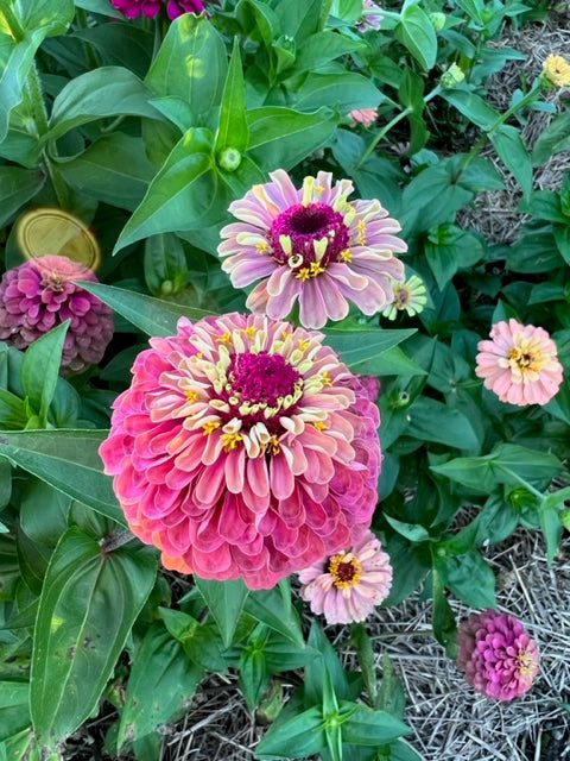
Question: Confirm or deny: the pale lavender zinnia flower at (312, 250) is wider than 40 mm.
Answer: Yes

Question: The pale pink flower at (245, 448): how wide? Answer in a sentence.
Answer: I'd put it at 73 mm.

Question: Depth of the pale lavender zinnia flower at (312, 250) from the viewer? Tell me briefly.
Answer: Roughly 348 mm from the viewpoint.

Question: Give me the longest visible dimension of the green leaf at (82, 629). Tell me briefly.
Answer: Approximately 62 mm.

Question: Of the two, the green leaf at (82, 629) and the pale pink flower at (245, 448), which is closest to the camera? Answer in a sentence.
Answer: I'd say the pale pink flower.

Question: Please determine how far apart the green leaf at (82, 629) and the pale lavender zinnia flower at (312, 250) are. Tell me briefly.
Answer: Roughly 138 mm in a straight line.

